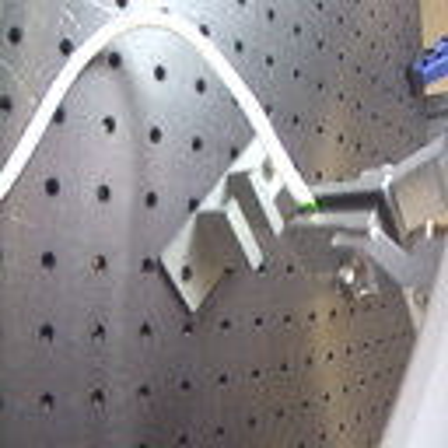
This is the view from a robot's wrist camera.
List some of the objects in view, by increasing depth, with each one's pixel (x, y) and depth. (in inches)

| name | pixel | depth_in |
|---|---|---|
| gray metal bracket | [218, 236] | 7.4 |
| blue plastic part | [432, 68] | 12.8 |

